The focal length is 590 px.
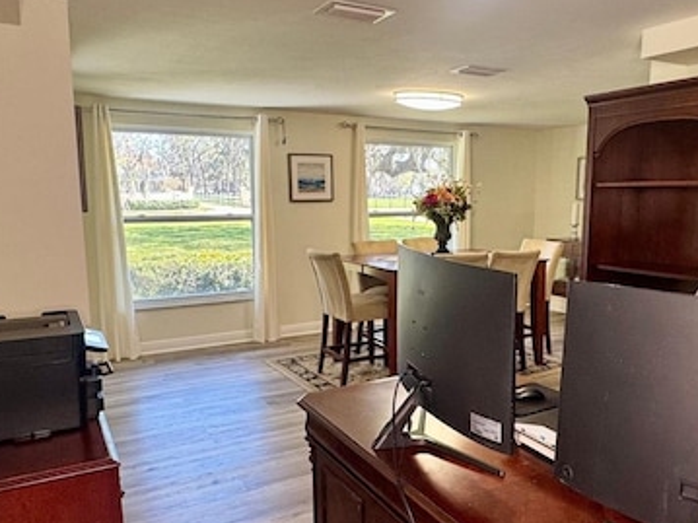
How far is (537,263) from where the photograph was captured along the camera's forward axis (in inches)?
181

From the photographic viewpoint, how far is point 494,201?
7160 mm

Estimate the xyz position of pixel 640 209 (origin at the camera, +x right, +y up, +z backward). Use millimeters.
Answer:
(1665, 298, -3235)

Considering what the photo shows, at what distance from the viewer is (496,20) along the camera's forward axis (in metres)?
2.76

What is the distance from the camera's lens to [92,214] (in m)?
5.20

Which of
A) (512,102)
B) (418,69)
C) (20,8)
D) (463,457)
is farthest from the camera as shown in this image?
(512,102)

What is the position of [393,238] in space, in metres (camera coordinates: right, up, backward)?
(0.53, 0.26, -6.70)

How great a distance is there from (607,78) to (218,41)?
8.31 feet

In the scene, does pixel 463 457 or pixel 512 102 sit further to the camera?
pixel 512 102

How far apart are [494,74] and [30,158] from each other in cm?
281

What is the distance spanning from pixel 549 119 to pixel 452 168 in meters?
1.22

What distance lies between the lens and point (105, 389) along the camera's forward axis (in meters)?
4.58

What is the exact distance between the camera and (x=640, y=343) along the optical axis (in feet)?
3.14

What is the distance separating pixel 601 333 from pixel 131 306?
195 inches

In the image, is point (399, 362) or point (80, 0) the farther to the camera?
point (80, 0)

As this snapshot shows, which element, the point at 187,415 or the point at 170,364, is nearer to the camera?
the point at 187,415

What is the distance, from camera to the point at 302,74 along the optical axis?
4.09 m

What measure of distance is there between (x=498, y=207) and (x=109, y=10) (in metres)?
5.31

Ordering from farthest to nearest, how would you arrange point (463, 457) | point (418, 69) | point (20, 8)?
point (418, 69)
point (20, 8)
point (463, 457)

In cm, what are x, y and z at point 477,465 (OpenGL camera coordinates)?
(33, -51, -143)

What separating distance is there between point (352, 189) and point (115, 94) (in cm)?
234

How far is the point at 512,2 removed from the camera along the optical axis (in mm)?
2501

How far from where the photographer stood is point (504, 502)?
4.09ft
